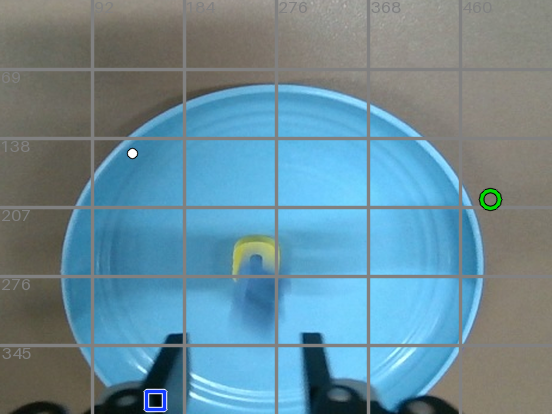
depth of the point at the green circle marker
233 mm.
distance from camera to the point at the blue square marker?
122 mm.
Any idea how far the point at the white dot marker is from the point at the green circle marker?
174 mm.
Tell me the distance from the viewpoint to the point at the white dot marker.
195 mm.
